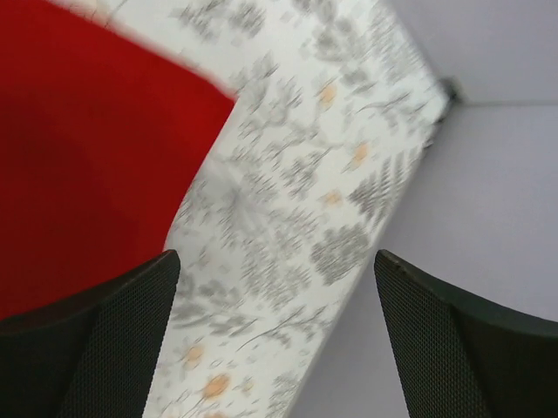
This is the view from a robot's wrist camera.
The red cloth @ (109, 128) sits 7 in from the camera.
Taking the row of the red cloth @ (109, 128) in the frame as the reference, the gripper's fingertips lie below it.
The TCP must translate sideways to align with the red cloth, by 3 in to the left.
